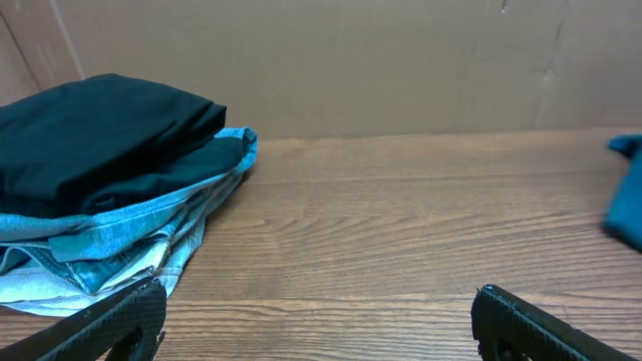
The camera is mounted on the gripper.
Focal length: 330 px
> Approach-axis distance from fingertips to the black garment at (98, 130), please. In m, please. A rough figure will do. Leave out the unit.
0.22
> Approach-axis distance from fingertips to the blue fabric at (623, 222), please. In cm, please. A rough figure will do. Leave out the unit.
22
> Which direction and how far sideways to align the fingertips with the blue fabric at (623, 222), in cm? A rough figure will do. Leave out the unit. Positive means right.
+33
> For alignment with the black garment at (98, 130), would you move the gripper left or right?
left
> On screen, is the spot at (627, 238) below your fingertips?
no
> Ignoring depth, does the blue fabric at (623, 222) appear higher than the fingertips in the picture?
yes
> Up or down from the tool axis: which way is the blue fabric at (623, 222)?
down
